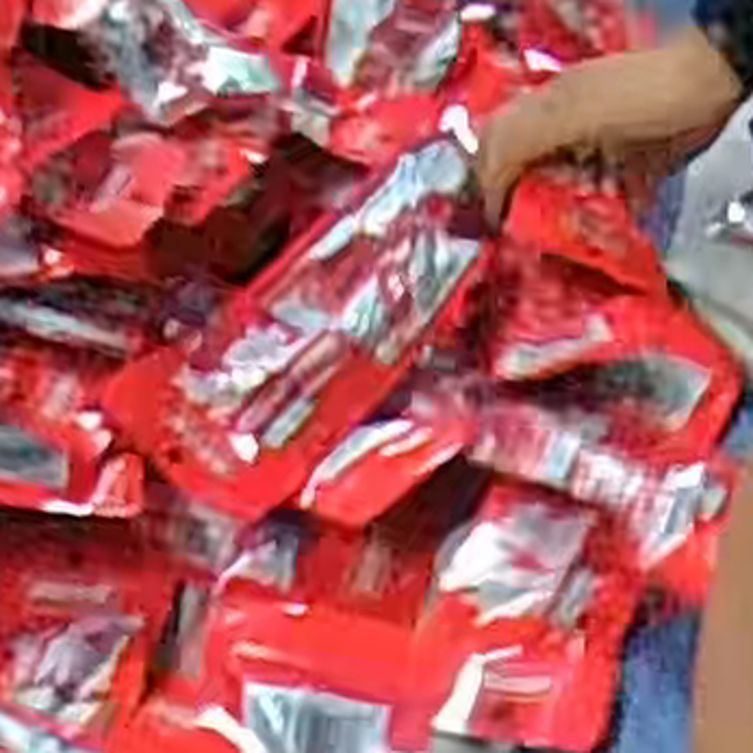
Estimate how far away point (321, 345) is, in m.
0.719
